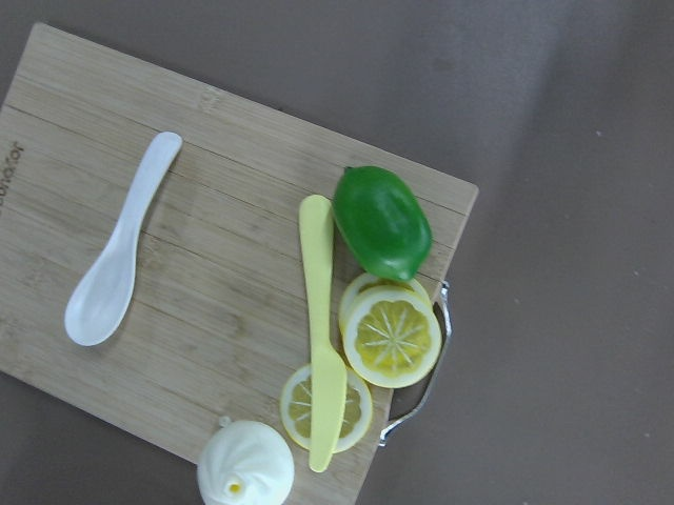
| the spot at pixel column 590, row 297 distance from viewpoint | 12in |
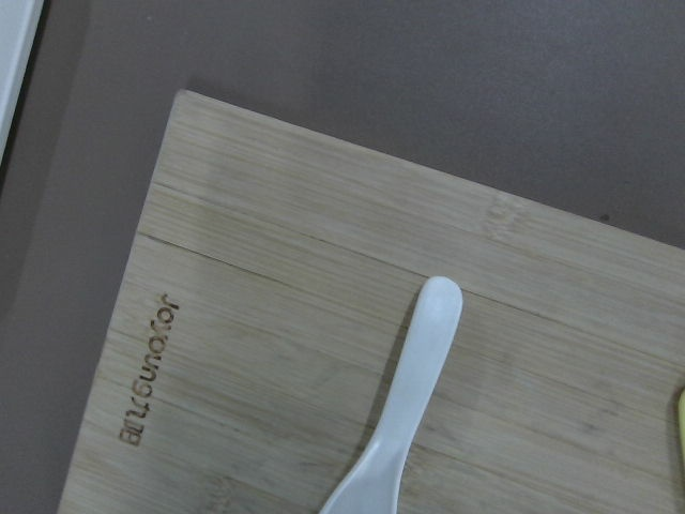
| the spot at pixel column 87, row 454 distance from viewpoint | 9in |
